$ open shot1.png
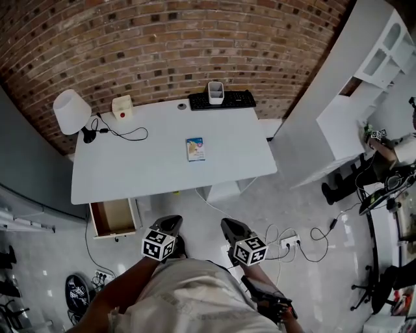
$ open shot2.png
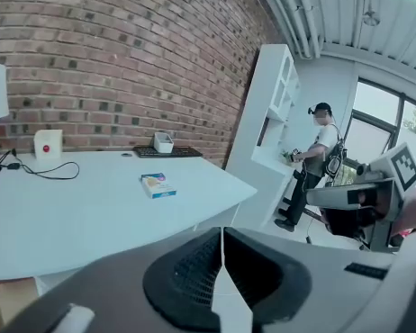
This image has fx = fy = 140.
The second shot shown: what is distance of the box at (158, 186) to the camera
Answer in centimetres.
46.5
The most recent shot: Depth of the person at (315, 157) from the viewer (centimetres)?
118.2
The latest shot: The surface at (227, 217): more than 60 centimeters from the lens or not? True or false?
true
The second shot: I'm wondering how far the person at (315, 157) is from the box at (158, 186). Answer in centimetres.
149.4
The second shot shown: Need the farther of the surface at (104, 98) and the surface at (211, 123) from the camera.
surface at (211, 123)
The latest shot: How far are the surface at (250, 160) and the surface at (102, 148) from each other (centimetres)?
115.4
